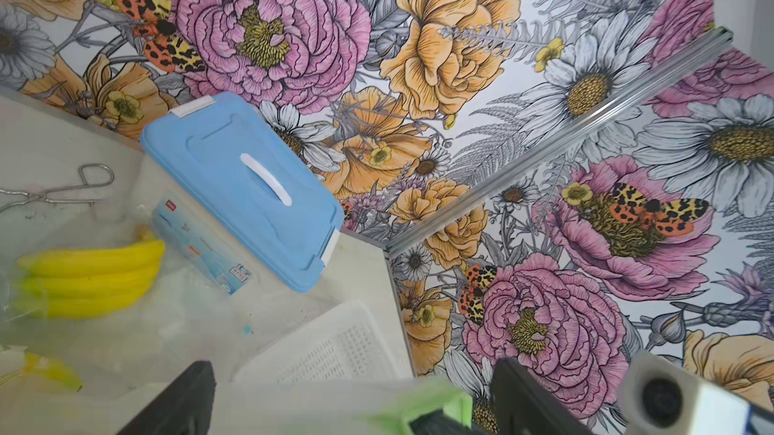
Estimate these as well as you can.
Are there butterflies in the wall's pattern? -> Yes, orange and black butterflies appear among the flowers.
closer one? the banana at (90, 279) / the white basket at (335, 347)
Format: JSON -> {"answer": "banana"}
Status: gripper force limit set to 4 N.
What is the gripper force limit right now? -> 4 N
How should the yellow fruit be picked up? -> Gently, without squeezing, to avoid bruising.
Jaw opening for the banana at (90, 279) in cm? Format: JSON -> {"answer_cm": 9.4}
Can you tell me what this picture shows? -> A tabletop with yellow bananas, a blue-lidded box, a blue and white packet, a metal scissor-like tool and a white basket sits against a wall covered in floral wallpaper.
